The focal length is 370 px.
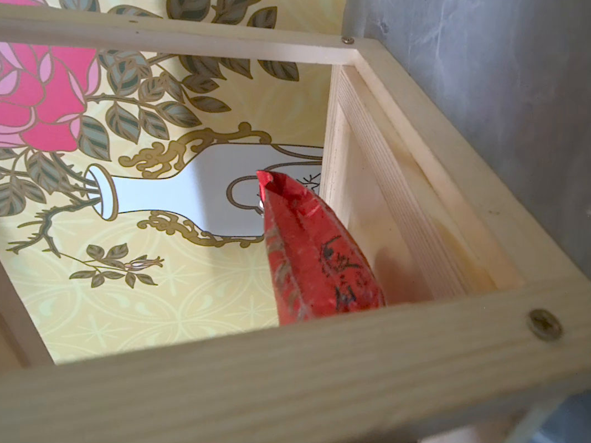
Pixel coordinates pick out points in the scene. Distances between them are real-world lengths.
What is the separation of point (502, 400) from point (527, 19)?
97 millimetres

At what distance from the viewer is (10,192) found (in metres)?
0.39

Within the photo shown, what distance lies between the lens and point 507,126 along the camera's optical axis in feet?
0.35

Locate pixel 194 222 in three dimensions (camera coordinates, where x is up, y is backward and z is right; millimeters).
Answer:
(1, -442, -106)

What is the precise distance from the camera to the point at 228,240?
467mm

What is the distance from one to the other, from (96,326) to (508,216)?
554mm

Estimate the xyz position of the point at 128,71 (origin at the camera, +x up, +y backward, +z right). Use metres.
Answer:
(0.113, -0.321, -0.129)

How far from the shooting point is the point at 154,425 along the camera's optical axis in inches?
2.31

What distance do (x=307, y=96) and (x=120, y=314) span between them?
36.2 centimetres

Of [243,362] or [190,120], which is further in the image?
[190,120]

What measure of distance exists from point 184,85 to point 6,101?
129 mm

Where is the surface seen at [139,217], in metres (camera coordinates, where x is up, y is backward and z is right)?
(0.006, -0.428, -0.156)

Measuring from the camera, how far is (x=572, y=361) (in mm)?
65

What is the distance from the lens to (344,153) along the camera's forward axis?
20.0 cm

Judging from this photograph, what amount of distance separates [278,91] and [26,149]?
21.5 cm

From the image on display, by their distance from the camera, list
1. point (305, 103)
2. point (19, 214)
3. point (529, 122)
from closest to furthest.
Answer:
1. point (529, 122)
2. point (305, 103)
3. point (19, 214)

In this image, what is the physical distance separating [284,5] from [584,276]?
28.4cm

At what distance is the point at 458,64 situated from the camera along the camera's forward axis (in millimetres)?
129

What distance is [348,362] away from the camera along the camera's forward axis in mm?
65

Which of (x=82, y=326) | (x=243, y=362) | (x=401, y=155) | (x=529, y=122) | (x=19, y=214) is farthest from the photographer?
(x=82, y=326)

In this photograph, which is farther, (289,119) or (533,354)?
(289,119)

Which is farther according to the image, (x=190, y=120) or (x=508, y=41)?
(x=190, y=120)

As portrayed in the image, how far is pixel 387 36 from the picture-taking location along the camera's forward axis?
0.626 feet
